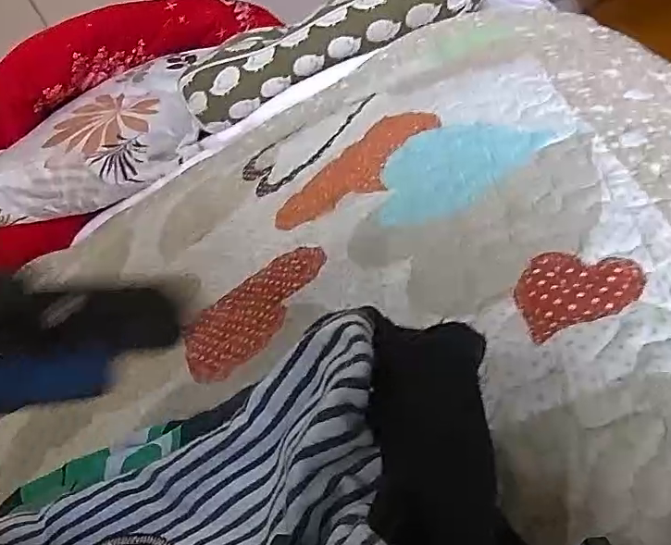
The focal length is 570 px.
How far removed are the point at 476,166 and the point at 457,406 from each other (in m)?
0.184

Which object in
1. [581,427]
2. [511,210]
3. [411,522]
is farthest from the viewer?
[511,210]

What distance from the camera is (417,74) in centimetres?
45.8

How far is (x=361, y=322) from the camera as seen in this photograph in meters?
0.134

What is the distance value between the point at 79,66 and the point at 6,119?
0.143m

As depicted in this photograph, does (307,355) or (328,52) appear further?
(328,52)

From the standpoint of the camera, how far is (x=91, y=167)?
2.440 feet

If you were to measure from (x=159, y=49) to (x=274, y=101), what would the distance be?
391 mm

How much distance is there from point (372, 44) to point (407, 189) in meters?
0.426

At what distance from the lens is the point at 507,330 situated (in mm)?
178

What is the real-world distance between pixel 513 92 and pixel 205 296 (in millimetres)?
216

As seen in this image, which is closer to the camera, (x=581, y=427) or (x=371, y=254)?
(x=581, y=427)

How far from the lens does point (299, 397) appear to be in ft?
0.465

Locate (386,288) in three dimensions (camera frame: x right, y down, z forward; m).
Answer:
(0.021, 0.006, 0.233)

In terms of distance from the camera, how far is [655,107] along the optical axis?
0.830 feet

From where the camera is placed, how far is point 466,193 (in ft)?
0.844

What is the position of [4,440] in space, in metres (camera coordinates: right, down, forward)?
(-0.267, 0.113, 0.381)

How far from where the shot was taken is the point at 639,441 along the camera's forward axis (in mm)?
120

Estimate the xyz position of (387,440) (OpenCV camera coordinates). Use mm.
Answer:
(11, 36, 117)

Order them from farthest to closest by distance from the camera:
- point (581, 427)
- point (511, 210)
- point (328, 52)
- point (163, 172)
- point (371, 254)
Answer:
point (163, 172) → point (328, 52) → point (371, 254) → point (511, 210) → point (581, 427)

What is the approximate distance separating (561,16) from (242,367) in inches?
18.14

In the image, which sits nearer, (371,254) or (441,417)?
(441,417)

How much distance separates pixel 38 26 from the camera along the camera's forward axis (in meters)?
2.029
